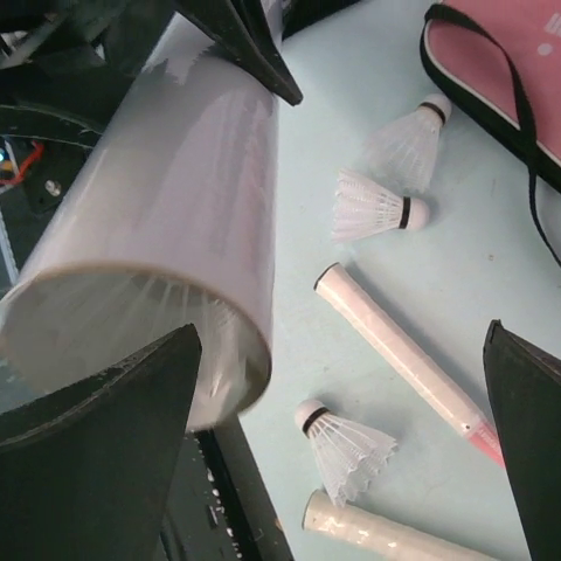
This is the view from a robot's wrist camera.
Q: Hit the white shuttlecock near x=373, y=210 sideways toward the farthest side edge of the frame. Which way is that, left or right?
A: left
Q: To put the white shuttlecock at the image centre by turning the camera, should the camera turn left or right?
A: right
